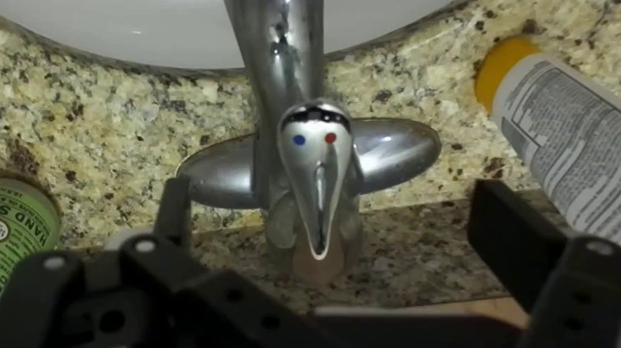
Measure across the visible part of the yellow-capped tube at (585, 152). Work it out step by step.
Real size: about 4.8 cm
Edge pixels: (553, 204), (620, 99)
Size in the image = sqrt((620 - 553)^2 + (204 - 99)^2) = 125 px
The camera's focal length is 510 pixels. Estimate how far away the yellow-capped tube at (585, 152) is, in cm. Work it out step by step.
Distance from the camera = focal length * real size / size in the image = 510 * 4.8 / 125 = 19.6 cm
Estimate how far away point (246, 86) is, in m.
0.30
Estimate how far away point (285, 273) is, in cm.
29.6
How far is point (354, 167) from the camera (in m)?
0.29
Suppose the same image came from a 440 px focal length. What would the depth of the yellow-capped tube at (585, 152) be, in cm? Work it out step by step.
Distance from the camera = focal length * real size / size in the image = 440 * 4.8 / 125 = 16.9 cm
